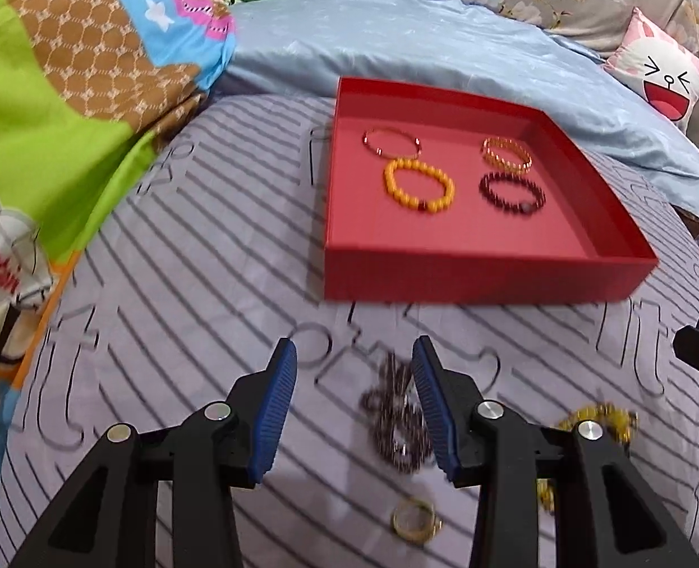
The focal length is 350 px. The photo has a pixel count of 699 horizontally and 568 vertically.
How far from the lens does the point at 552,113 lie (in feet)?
1.38

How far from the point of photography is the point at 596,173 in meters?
0.24

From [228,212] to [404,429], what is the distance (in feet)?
0.62

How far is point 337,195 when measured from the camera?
0.850 feet

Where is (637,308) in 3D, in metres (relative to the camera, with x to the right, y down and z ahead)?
(0.238, 0.027, 0.213)

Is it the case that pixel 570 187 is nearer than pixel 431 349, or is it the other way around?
pixel 431 349

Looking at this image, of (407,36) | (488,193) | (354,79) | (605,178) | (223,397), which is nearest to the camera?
(223,397)

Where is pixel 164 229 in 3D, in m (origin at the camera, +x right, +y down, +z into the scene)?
(-0.136, -0.038, 0.224)

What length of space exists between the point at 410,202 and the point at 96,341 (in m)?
0.24

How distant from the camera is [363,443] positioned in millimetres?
156

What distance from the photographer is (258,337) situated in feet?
0.61

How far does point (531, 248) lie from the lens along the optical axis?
0.793ft

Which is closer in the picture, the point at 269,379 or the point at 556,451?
the point at 556,451

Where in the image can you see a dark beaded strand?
[398,424]

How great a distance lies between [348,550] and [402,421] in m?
0.07

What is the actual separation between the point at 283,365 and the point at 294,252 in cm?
12.8

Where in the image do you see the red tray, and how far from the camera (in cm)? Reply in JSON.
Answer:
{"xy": [470, 278], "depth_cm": 18.1}

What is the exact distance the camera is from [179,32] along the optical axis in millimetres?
350

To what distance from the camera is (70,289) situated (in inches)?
7.20
